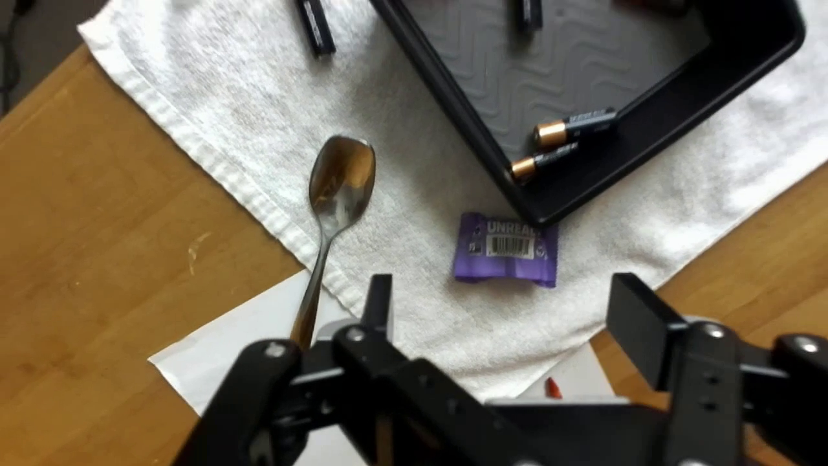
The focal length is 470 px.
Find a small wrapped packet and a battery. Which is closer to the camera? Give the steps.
Small wrapped packet: pixel (506, 261), depth: about 31.7 cm
Battery: pixel (316, 25), depth: about 26.3 cm
Comparison: 26.3 < 31.7
Closer to the camera: battery
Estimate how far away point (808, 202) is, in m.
0.322
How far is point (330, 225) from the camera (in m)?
0.306
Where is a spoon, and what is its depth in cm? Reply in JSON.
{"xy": [342, 188], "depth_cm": 29.0}
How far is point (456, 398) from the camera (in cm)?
8.8
